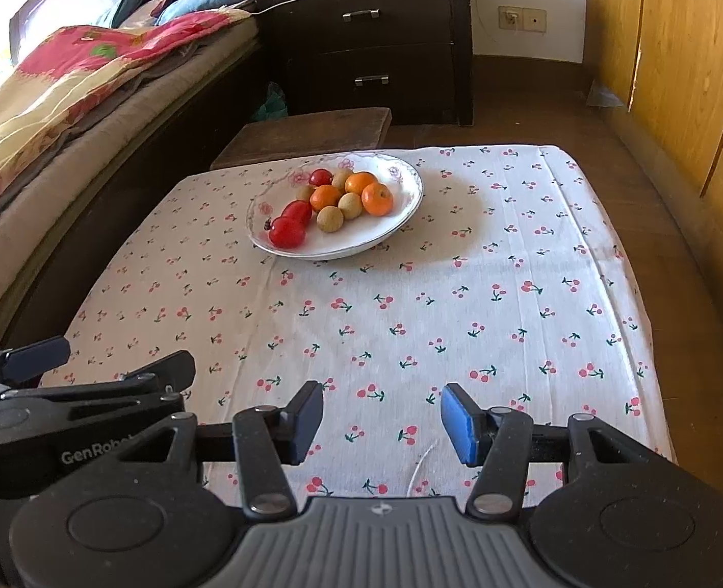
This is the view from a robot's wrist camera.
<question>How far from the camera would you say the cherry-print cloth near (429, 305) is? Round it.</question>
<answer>31 centimeters</answer>
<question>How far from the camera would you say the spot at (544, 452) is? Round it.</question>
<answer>8 centimeters</answer>
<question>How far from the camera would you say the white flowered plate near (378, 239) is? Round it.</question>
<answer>32 centimeters</answer>
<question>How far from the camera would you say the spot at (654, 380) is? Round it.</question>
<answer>21 centimeters</answer>
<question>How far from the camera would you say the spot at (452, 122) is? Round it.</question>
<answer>102 centimeters</answer>
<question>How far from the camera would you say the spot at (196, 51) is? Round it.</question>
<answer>64 centimeters</answer>
